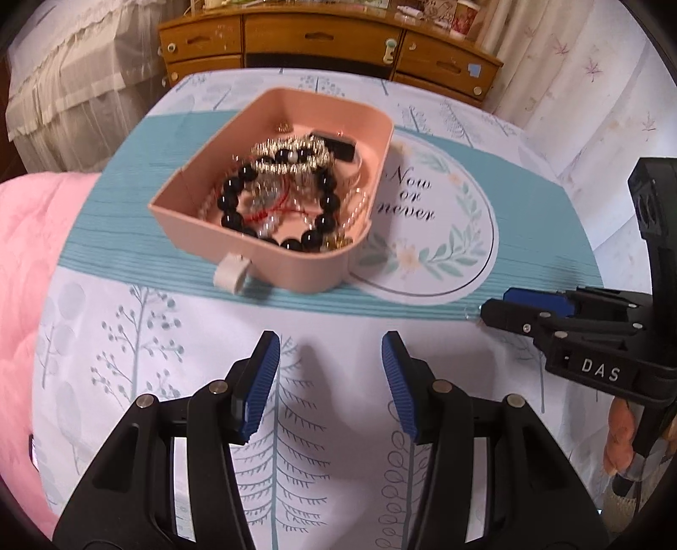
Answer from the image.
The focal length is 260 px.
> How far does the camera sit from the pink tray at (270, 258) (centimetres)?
Somewhere near 13.3 cm.
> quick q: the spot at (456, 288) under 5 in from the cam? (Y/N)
N
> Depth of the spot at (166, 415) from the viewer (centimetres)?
Its depth is about 6.4 cm.
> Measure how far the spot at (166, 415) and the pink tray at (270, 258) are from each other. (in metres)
My estimate is 0.091 m.
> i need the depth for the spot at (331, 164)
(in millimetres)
Its depth is about 175 mm.
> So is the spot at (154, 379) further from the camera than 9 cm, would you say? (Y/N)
Y
